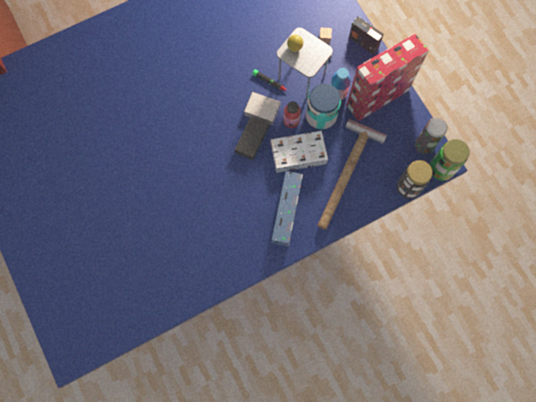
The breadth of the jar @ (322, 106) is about 0.3 feet.
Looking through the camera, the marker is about 5.5 feet away.
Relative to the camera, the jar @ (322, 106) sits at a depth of 5.1 feet.
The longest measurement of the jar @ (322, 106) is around 0.4 feet.
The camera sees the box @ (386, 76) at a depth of 4.8 feet.
